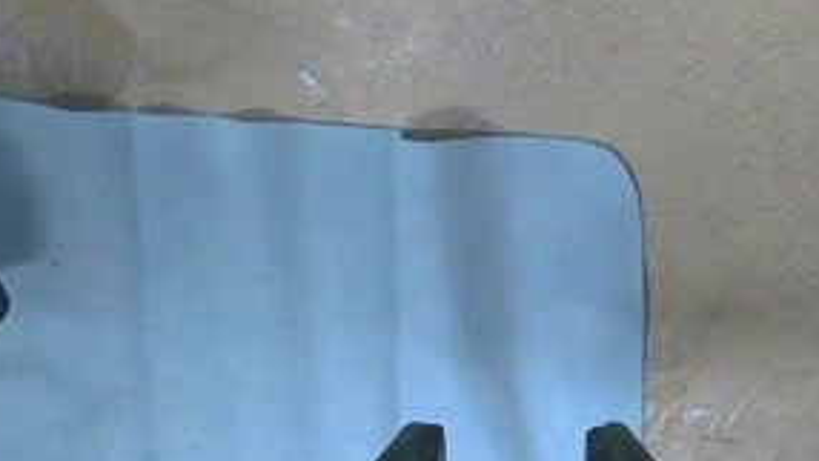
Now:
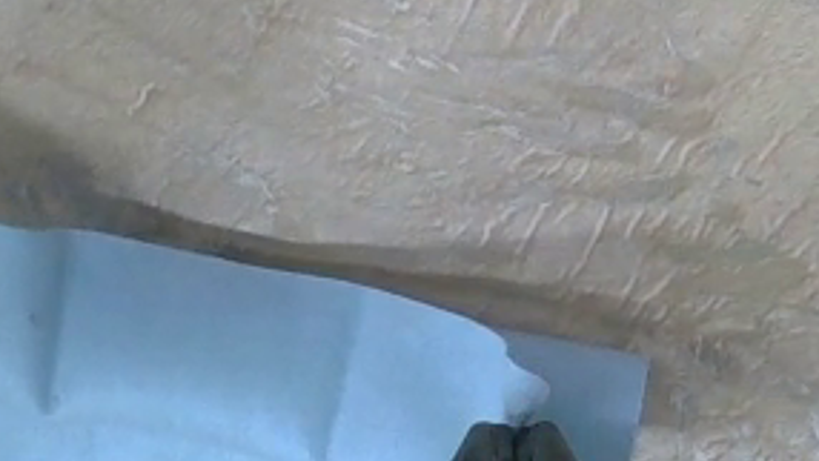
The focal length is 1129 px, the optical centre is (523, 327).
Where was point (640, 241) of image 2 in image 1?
out of view
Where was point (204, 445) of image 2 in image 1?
out of view
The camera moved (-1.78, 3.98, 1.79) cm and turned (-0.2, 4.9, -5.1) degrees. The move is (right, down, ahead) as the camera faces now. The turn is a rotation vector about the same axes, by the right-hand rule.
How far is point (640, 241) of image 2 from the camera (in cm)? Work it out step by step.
Match in image 1: out of view, so can't triangulate
Estimated depth ≈ 16.6 cm
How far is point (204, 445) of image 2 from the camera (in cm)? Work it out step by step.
Match in image 1: out of view, so can't triangulate
Estimated depth ≈ 17.8 cm
